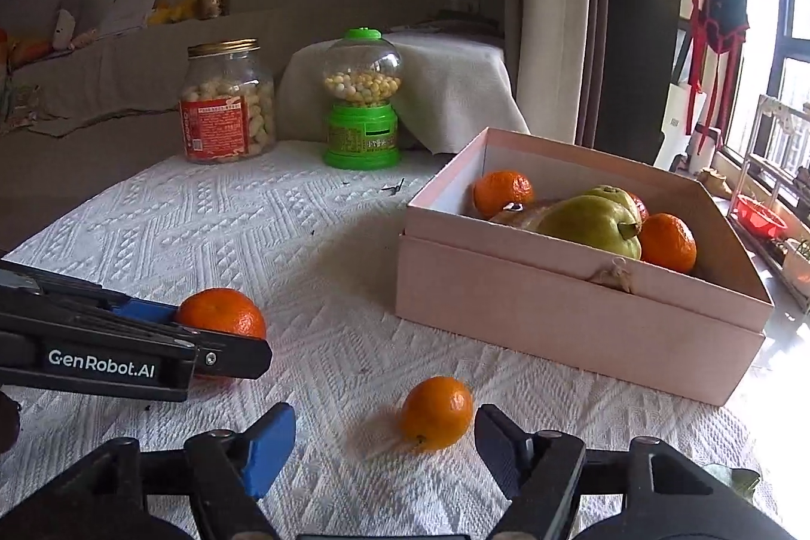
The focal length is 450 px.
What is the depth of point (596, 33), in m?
0.520
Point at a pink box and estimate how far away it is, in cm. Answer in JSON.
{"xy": [570, 298], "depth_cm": 20.1}
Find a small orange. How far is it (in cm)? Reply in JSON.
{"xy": [437, 413], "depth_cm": 16.9}
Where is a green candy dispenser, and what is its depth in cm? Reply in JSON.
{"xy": [362, 101], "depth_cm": 42.8}
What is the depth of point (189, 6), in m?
1.118
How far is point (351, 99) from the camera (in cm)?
42.2
